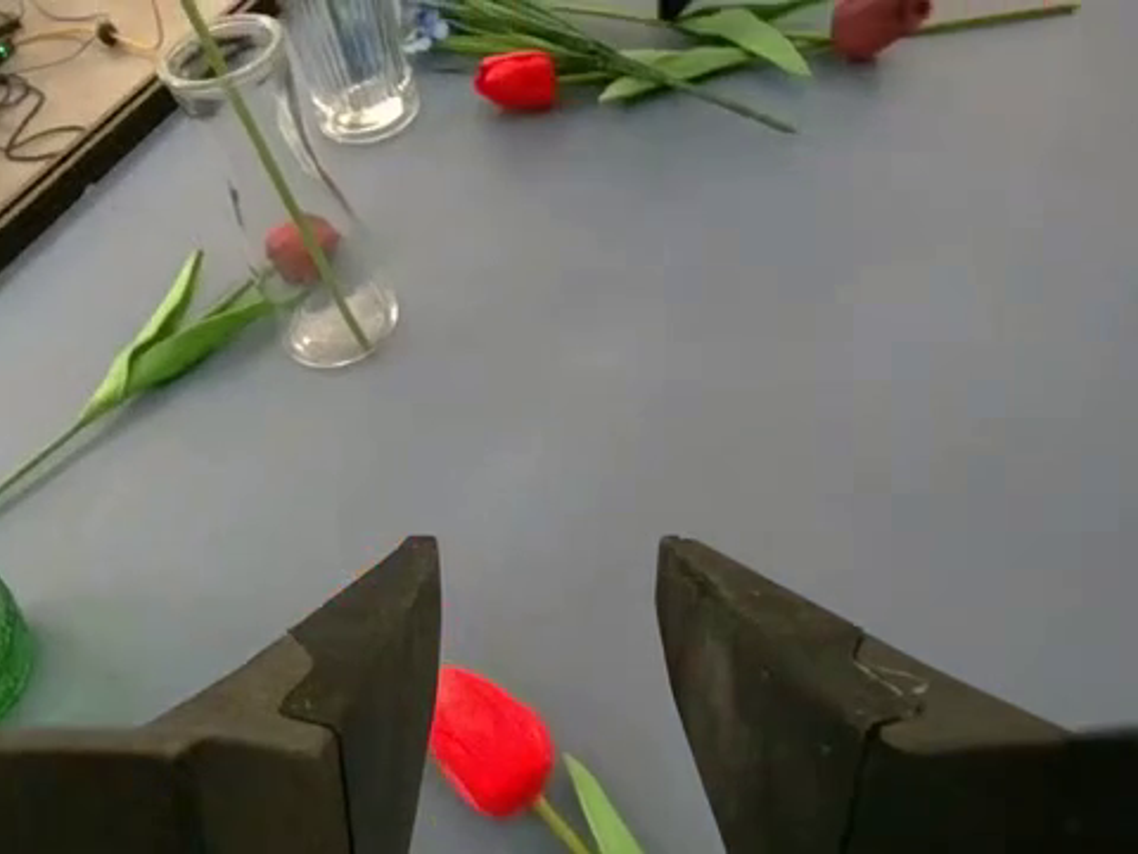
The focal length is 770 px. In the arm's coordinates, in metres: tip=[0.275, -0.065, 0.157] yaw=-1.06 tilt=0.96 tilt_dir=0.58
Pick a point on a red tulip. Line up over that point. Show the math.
Red tulip: pixel (480, 736)
Where the gripper would land: (571, 782)
Error right in the image ≈ -0.026 m
Error up in the image ≈ 0.011 m
Image right, in the arm's axes = (cos(yaw), sin(yaw)) = (cos(-1.06), sin(-1.06)) = (0.489, -0.872)
Image up, in the arm's axes = (-sin(yaw), cos(yaw)) = (0.872, 0.489)
Move = error right * image right + error up * image up = -0.026 * (0.489, -0.872) + 0.011 * (0.872, 0.489) = (-0.003, 0.028) m
Goal = tip + move = (0.275, -0.065) + (-0.003, 0.028) = (0.272, -0.037) m
Length of the move = sqrt((-0.003)^2 + 0.028^2) = 0.028 m
Lined up to begin with (within 0.02 m)? 0.028 >= 0.02, so no
